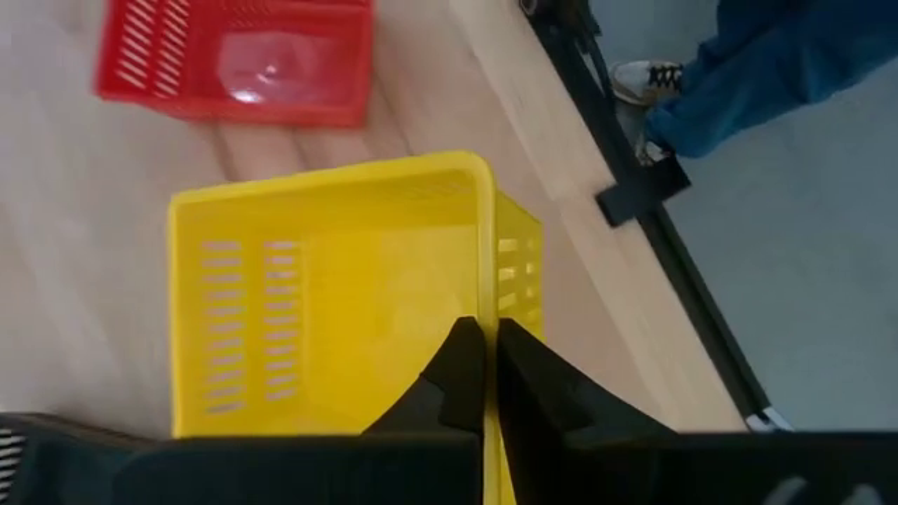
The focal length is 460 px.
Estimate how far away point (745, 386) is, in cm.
27.7
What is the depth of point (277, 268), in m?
0.192
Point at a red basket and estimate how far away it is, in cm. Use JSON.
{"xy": [244, 61], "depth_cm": 30.6}
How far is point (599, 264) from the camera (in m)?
0.286
